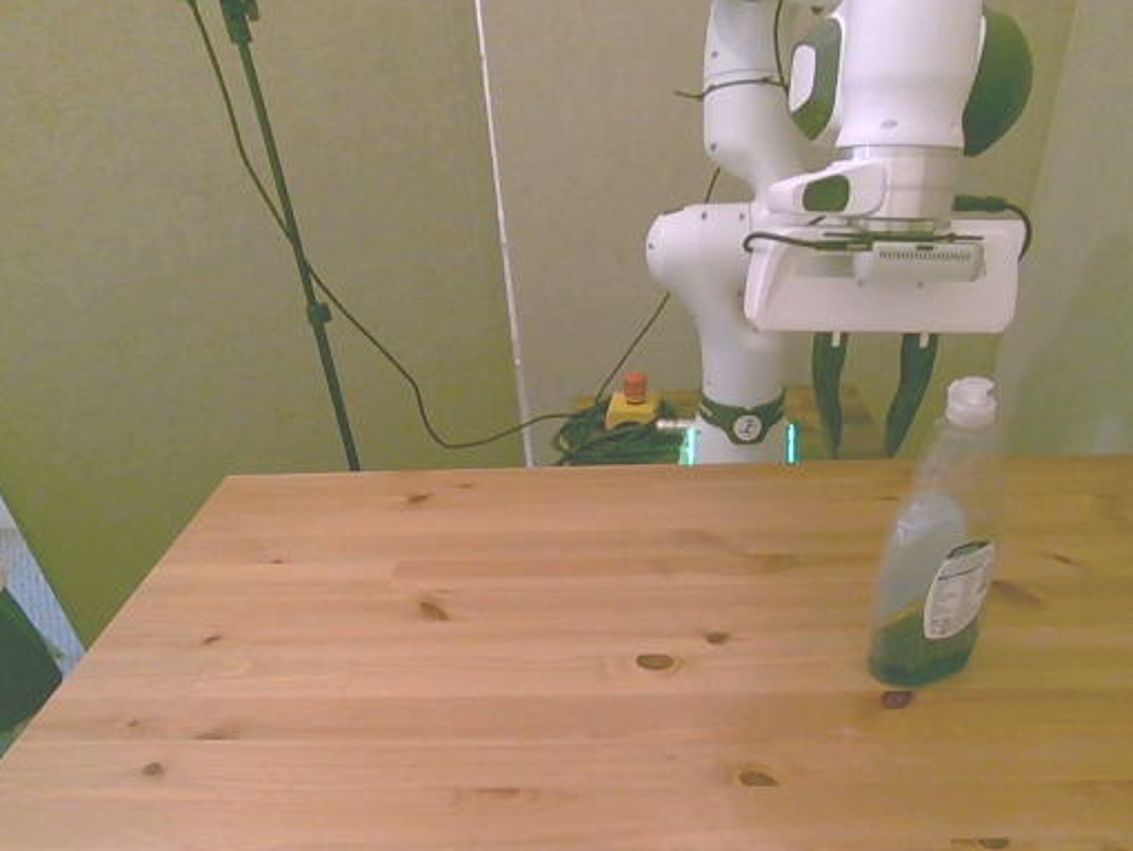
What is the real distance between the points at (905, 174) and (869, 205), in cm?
2.9
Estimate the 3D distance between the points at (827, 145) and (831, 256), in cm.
11.8
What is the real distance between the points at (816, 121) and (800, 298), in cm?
13.5
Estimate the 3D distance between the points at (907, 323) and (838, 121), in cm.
15.2
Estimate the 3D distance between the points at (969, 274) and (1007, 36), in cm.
18.0
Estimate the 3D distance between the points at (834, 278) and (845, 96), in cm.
12.1
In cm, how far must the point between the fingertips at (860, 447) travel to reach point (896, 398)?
4.6
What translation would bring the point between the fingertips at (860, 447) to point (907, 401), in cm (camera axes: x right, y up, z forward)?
2.9, 3.4, -2.4
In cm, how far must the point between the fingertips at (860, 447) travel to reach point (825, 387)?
6.4
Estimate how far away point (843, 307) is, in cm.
63.5
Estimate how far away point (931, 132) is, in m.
0.57
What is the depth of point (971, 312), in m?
0.64
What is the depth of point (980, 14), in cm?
56.1
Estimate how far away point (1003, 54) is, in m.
0.64
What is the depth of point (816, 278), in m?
0.63
